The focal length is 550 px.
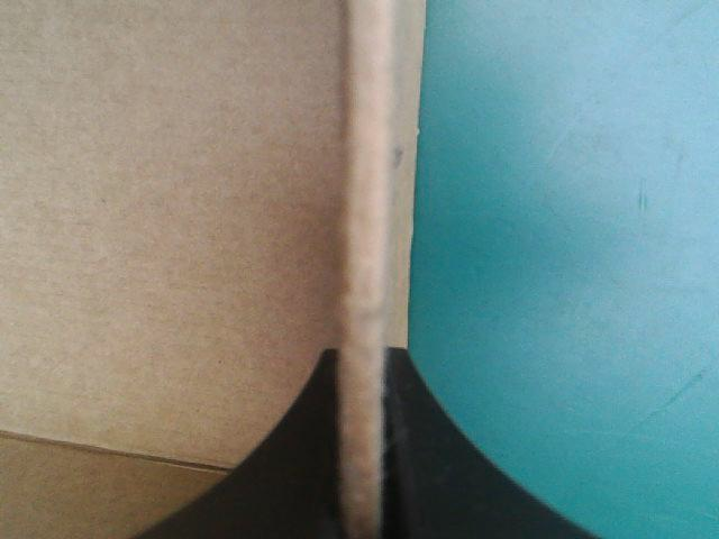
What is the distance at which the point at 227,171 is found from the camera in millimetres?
156

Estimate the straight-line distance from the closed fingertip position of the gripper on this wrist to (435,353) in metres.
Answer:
0.049

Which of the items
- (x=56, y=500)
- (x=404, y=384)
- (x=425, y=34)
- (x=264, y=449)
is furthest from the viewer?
(x=56, y=500)

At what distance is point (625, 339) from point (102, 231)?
0.497ft

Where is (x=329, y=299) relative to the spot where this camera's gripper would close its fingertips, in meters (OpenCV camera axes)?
(-0.010, -0.016, 0.040)

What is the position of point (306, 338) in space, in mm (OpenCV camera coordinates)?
(-16, 28, 166)

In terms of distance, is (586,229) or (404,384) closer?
(404,384)

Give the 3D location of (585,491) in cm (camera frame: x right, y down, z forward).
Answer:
(6.9, 7.5, 16.9)

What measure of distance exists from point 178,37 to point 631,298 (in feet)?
0.460

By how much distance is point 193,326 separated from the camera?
168 mm

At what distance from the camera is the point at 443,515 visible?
64 millimetres

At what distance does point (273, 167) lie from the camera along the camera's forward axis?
0.505ft

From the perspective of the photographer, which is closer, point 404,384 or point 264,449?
point 264,449

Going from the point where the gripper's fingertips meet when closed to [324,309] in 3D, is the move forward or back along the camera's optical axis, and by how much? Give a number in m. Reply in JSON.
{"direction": "forward", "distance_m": 0.041}

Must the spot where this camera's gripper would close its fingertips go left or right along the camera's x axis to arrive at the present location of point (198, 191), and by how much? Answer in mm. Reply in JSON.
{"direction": "left", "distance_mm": 47}

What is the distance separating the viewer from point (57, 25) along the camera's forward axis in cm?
15.2

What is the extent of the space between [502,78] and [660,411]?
0.339ft

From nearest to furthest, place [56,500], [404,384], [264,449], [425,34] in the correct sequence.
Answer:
[264,449], [404,384], [425,34], [56,500]

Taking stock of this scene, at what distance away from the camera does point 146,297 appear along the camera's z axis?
167 mm

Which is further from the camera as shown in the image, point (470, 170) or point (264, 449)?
point (470, 170)

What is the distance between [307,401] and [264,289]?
7.3 centimetres

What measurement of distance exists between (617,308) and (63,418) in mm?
170

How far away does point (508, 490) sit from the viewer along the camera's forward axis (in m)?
0.070

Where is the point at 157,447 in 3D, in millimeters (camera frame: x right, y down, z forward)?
(-63, 64, 177)

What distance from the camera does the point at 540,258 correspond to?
153 millimetres

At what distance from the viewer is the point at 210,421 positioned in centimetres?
17.3

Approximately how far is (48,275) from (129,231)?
0.030 metres
